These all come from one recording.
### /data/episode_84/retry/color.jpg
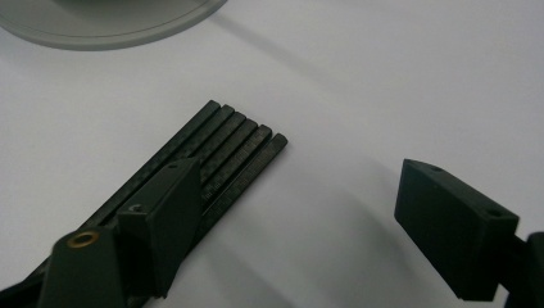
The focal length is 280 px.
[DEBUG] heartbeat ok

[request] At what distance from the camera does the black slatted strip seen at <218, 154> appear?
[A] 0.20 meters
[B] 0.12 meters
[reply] B
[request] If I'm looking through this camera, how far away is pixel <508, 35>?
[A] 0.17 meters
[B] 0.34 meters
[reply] A
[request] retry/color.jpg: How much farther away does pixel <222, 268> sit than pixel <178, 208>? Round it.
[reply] 0.03 meters
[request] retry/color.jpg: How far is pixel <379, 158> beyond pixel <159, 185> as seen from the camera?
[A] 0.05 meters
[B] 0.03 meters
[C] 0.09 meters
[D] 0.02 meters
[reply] A
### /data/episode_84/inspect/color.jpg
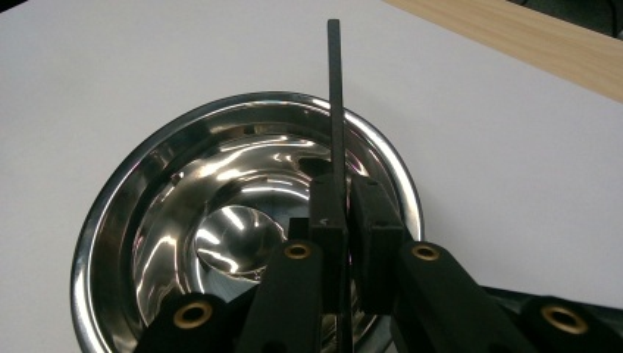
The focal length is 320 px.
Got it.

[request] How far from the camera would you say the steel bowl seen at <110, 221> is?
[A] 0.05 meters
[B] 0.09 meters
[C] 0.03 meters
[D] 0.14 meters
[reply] D
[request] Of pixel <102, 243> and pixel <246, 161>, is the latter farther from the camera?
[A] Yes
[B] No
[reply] A
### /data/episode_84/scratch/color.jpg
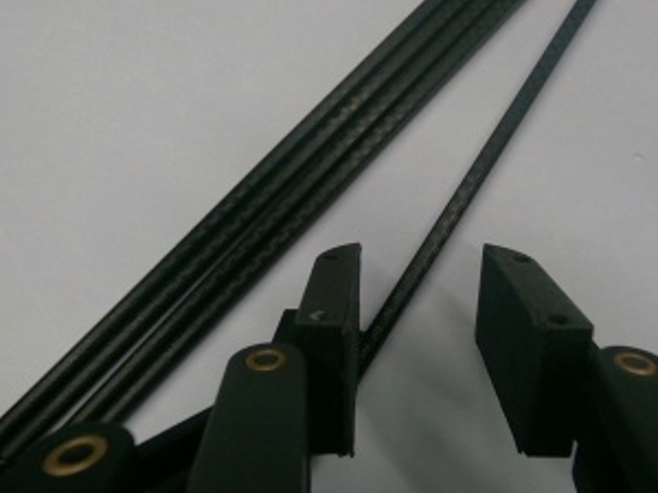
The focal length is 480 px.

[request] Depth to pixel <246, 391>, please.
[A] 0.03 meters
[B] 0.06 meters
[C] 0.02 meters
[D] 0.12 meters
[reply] B
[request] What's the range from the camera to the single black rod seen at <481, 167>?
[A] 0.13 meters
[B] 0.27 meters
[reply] A
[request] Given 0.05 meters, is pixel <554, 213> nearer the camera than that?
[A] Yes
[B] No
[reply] B
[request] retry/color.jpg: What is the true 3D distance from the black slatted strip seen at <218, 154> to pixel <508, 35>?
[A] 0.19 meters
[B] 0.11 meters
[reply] A
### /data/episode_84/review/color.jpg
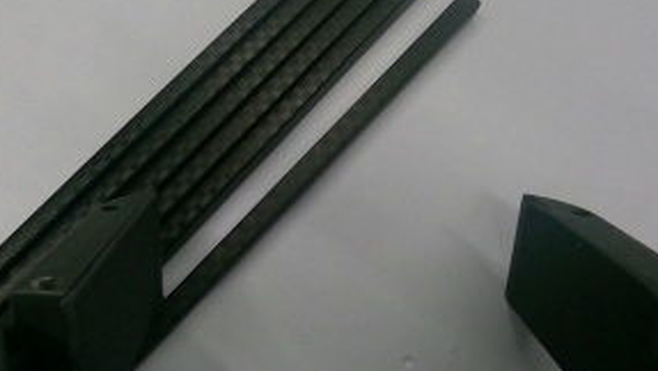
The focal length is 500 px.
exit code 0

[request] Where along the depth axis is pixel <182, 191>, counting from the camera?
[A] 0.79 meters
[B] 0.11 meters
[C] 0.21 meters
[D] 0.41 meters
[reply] B
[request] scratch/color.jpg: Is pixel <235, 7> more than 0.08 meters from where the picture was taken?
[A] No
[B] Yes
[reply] B
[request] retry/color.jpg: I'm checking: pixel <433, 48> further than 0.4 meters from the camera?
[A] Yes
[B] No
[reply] B
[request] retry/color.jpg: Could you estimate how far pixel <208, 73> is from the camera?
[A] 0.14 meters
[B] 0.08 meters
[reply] A
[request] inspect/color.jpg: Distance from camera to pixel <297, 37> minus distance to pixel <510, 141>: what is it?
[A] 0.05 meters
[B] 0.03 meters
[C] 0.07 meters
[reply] C
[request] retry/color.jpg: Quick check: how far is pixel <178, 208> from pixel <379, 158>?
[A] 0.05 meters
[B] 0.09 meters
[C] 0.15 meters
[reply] B
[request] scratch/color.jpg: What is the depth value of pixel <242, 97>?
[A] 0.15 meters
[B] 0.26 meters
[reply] A
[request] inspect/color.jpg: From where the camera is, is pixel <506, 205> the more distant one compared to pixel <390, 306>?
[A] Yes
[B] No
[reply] A
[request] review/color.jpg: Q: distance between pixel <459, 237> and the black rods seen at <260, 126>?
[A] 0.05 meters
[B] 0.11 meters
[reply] A
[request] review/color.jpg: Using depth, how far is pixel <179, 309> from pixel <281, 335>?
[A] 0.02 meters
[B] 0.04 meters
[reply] A
